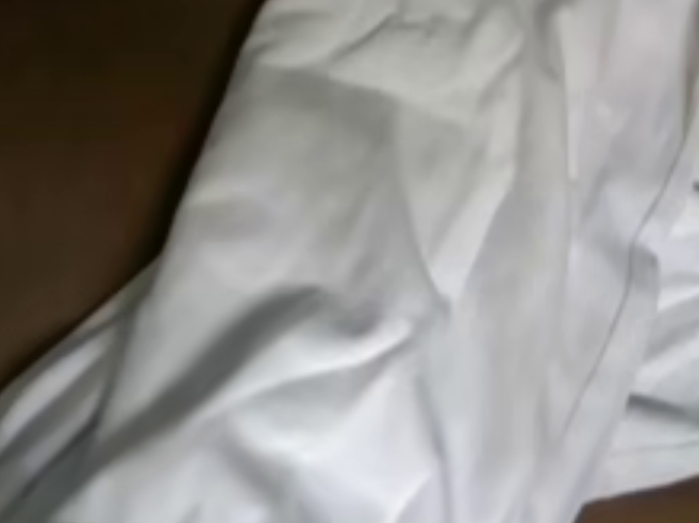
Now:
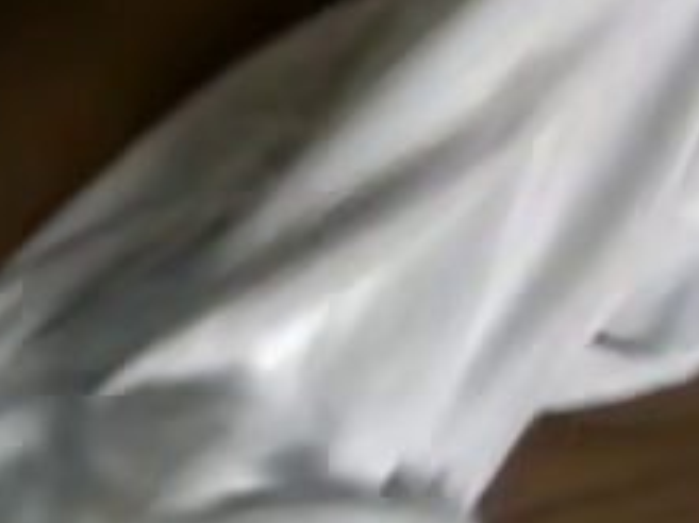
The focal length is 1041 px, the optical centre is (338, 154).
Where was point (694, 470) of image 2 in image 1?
out of view
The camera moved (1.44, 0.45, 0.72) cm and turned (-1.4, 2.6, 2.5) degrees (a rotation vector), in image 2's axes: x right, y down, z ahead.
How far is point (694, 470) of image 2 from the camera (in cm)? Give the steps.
Match in image 1: out of view, so can't triangulate
Depth by eye ≈ 32.6 cm
